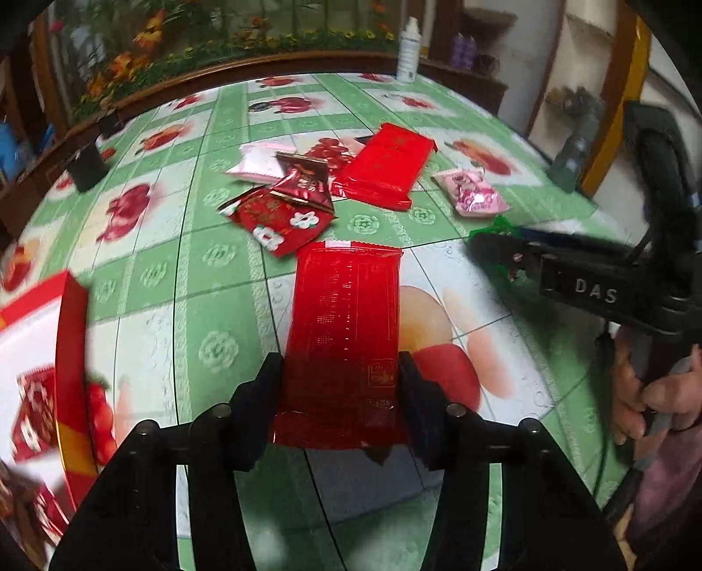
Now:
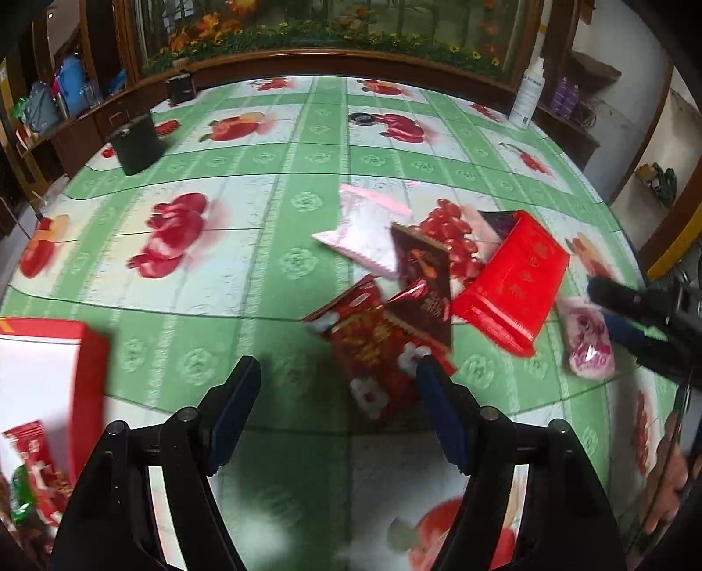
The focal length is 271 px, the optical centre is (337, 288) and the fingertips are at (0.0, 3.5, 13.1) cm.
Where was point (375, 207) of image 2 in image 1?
[264, 148]
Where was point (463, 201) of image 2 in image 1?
[342, 136]
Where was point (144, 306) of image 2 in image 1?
[112, 258]
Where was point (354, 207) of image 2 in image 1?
[248, 151]
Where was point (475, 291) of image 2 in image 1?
[344, 174]
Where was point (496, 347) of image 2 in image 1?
[377, 208]
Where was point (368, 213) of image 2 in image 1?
[259, 152]
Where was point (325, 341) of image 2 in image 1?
[239, 227]
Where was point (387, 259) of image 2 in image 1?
[276, 173]
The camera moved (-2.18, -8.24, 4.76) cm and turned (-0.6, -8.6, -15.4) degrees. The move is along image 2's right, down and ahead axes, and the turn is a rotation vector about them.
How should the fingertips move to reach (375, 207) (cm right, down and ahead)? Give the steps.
In image 1: (264, 148)
Lens distortion: too large to triangulate
Depth ~ 16.6 cm
Right of the camera ~ 2.4 cm
Down from the camera ~ -5.1 cm
Offset = (right, down, depth) - fingertips = (2.4, -5.1, 16.6) - (0.0, 3.5, 13.1) = (2.4, -8.6, 3.5) cm
Would closing now pinch that exact spot? no
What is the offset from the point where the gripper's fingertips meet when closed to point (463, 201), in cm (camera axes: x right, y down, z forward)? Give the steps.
In image 1: (342, 136)
Lens distortion: too large to triangulate
Depth ~ 20.9 cm
Right of the camera ~ 11.0 cm
Down from the camera ~ -7.5 cm
Offset = (right, down, depth) - fingertips = (11.0, -7.5, 20.9) - (0.0, 3.5, 13.1) = (11.0, -11.0, 7.8) cm
Would closing now pinch that exact spot? no
